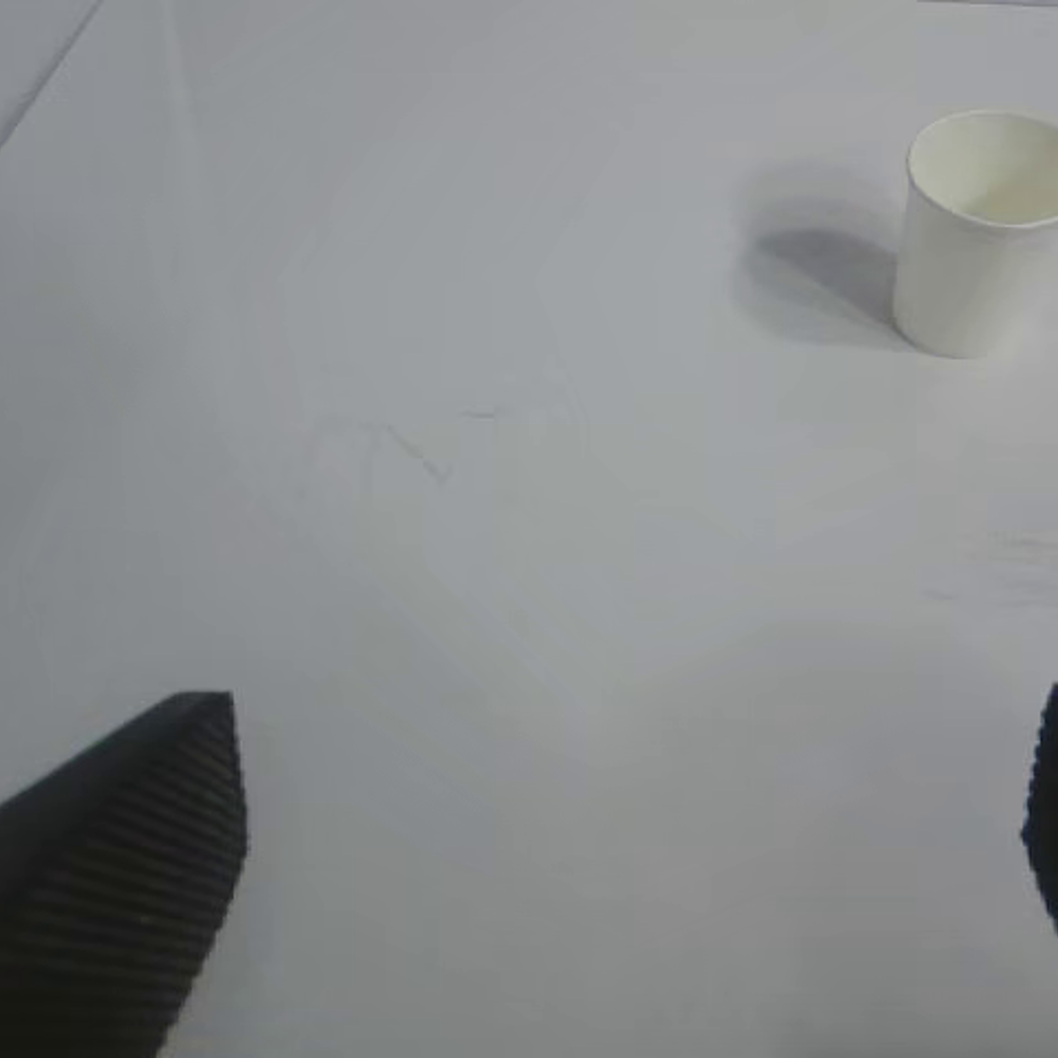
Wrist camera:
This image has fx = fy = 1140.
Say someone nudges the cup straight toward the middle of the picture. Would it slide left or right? left
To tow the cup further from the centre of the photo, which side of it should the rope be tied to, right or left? right
